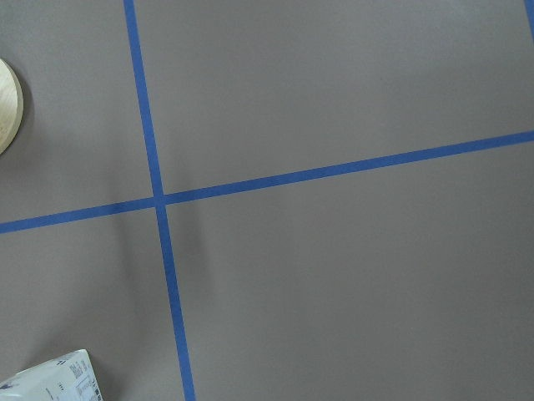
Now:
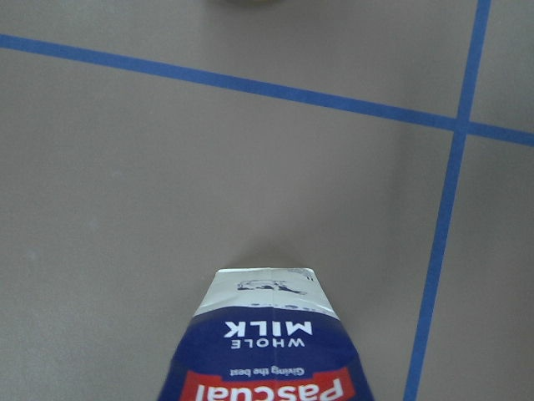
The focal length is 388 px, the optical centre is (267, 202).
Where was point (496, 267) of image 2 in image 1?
[223, 296]
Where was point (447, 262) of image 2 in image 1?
[185, 306]
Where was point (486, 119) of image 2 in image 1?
[175, 189]
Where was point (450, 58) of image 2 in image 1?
[133, 155]
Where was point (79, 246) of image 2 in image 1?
out of view
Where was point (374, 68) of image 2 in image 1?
[80, 183]
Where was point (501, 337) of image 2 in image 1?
[248, 349]
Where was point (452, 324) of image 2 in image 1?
[206, 352]
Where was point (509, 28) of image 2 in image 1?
[169, 117]
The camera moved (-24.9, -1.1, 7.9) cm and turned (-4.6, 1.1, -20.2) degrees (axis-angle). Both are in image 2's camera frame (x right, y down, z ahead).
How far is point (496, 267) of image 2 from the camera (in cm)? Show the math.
In image 1: (223, 296)
Lens distortion: small
Corrected for the turn = (223, 296) rotated by (4.6, -1.1, 20.2) degrees = (192, 243)
Parallax in x = 192 − 496 = -304 px
Pixels from centre = 192 − 267 = -75 px
Depth = (focal length × move right − pixels from centre × move ahead) / parallax = (388 × (-24.9) − (-75) × 7.9) / (-304) = (-9661.2 − (-592.5)) / (-304) = -9068.7 / (-304) = 29.8 cm
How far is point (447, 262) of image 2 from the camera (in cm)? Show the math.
In image 1: (185, 306)
Lens distortion: small
Corrected for the turn = (185, 306) rotated by (4.6, -1.1, 20.2) degrees = (153, 239)
Parallax in x = 153 − 447 = -294 px
Pixels from centre = 153 − 267 = -114 px
Depth = (focal length × move right − pixels from centre × move ahead) / parallax = (388 × (-24.9) − (-114) × 7.9) / (-294) = (-9661.2 − (-900.6)) / (-294) = -8760.6 / (-294) = 29.8 cm
